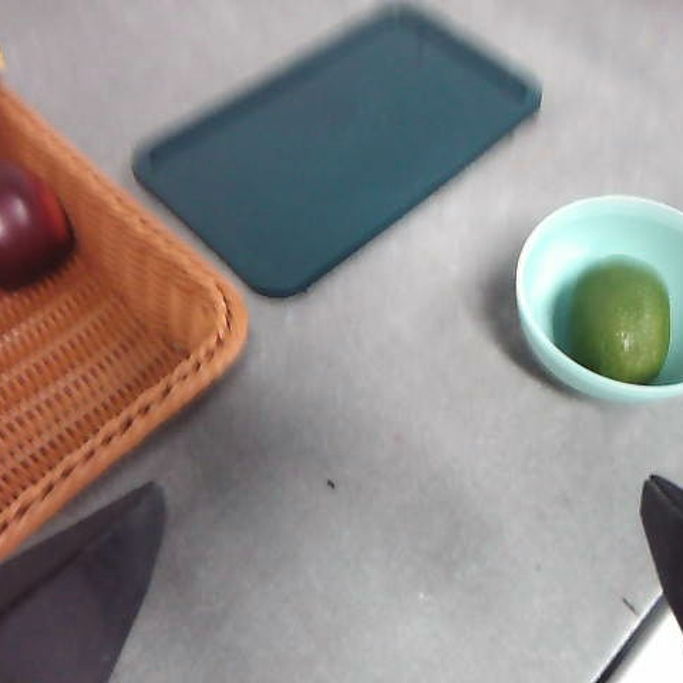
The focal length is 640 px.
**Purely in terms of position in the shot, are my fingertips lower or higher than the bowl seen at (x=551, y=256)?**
lower

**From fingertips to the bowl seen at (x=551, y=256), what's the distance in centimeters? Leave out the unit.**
30.7

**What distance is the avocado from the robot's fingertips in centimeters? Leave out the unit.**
25.2

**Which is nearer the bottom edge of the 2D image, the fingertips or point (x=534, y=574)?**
point (x=534, y=574)

